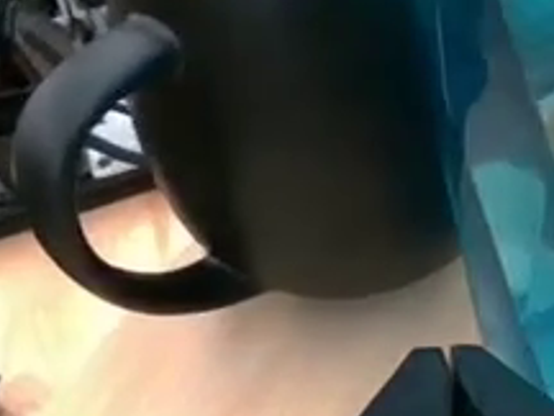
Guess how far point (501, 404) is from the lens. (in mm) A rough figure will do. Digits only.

82

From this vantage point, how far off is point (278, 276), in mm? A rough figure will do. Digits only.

214

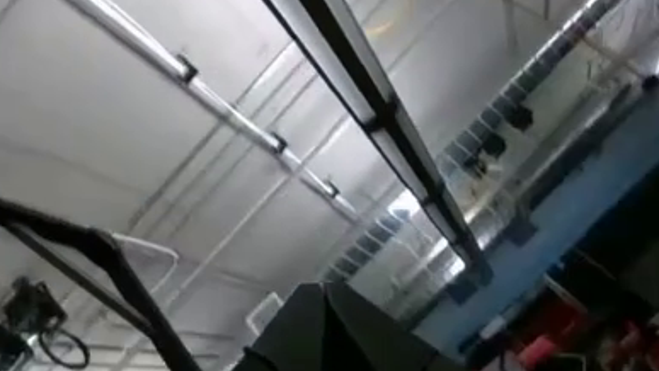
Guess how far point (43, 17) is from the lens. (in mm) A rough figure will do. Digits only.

1997

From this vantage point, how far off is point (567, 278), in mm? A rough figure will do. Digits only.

4295

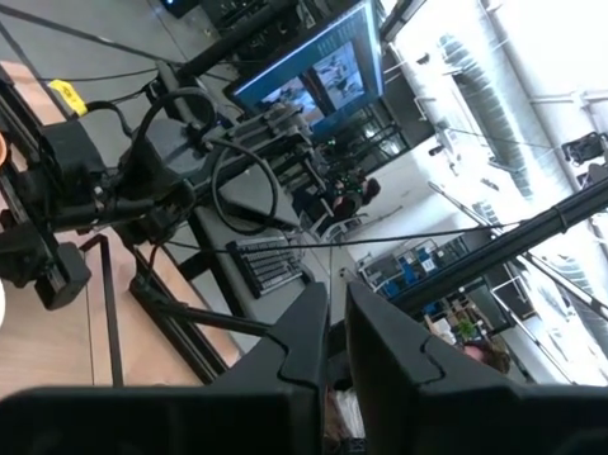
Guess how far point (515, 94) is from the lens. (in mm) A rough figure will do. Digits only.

4360

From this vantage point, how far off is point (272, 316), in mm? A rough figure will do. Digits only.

1043

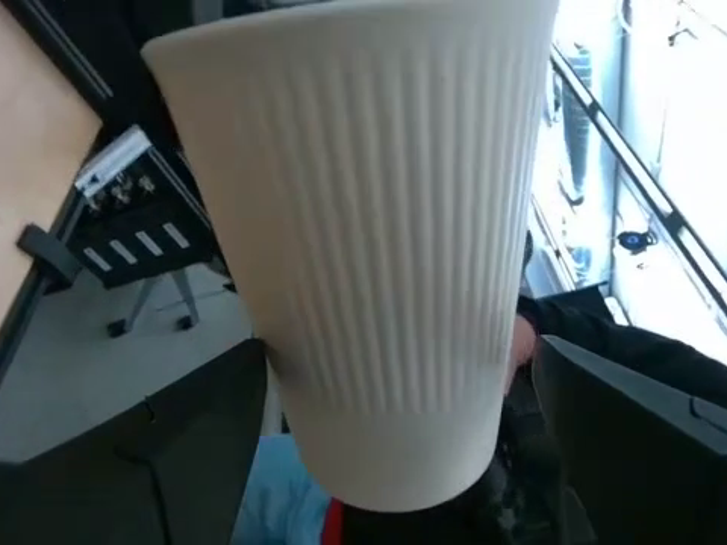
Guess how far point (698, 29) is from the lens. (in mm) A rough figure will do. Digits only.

3566

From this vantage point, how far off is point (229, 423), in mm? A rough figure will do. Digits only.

82

